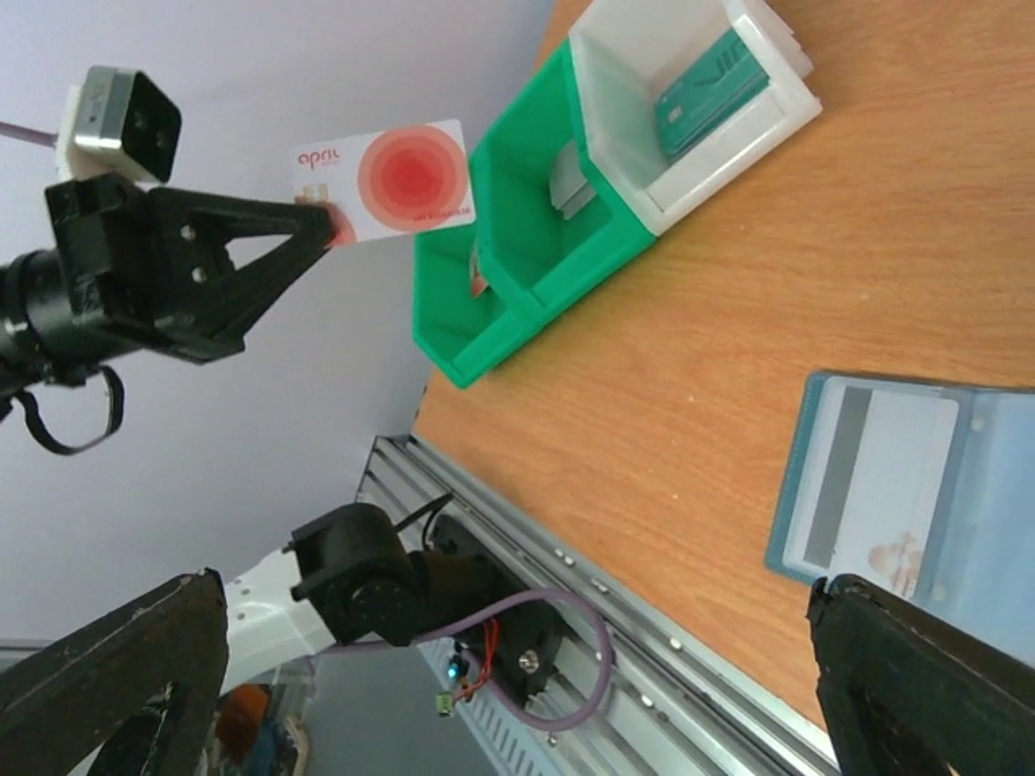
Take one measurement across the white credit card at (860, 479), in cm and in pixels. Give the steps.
Actual size ≈ 5.7 cm
Endpoints: (805, 466), (937, 498)
Apparent size = √((937 - 805)² + (498 - 466)²) = 136 px
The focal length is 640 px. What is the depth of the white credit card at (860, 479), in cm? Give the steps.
Depth = focal length × actual size / apparent size = 640 × 5.7 / 136 = 26.8 cm
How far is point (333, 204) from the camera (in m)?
0.299
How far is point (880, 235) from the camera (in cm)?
31.8
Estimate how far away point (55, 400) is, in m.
0.607
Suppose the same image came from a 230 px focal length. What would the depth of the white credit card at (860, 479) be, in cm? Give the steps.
Depth = focal length × actual size / apparent size = 230 × 5.7 / 136 = 9.6 cm
